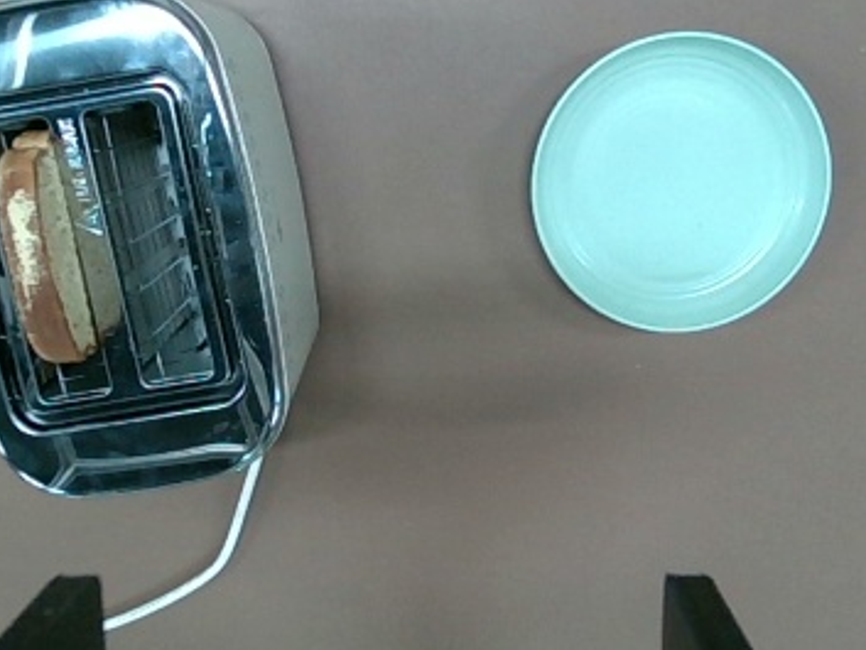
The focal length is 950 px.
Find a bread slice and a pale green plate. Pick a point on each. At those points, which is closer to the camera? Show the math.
Bread slice: at (55, 298), depth ≈ 41.6 cm
Pale green plate: at (680, 170), depth ≈ 63.6 cm
Comparison: 41.6 < 63.6
Closer to the camera: bread slice
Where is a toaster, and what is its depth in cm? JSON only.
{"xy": [153, 91], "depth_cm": 44.1}
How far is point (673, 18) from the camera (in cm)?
62.2
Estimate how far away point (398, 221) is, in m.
0.642
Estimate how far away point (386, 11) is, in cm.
61.6
